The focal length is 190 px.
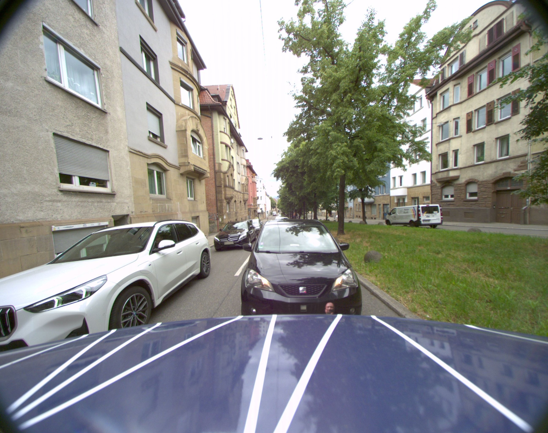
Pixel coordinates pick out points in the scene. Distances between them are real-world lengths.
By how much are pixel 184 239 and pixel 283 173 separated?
1274cm

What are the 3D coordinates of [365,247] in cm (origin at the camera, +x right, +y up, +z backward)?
(381, -122, -810)

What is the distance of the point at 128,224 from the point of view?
8.42 metres

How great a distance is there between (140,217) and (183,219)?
3.89 m

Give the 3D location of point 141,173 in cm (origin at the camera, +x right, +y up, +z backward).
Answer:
(-654, 219, -942)

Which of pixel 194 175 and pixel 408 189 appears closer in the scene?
pixel 194 175

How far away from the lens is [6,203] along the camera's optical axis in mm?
4707

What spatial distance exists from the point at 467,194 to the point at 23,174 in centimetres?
2908

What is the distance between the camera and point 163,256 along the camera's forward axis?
10.8 ft

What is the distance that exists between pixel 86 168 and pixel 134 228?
115 inches

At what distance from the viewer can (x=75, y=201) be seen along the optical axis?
248 inches

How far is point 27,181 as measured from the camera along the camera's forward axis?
16.8 ft

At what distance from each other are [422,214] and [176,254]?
1723cm

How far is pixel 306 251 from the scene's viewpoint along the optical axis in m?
4.07

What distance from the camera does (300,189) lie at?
16529 mm

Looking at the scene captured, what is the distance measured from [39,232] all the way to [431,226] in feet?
65.7

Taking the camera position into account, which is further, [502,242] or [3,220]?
[502,242]

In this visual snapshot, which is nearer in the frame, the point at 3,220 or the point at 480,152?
the point at 3,220

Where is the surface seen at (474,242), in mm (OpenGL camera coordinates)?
(7115, -846, -6861)

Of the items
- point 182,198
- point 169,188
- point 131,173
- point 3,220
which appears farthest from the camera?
point 182,198

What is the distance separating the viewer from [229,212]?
25.3 metres

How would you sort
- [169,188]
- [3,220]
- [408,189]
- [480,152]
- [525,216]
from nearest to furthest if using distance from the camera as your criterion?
[3,220] → [169,188] → [525,216] → [480,152] → [408,189]

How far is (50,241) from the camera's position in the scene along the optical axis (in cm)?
551
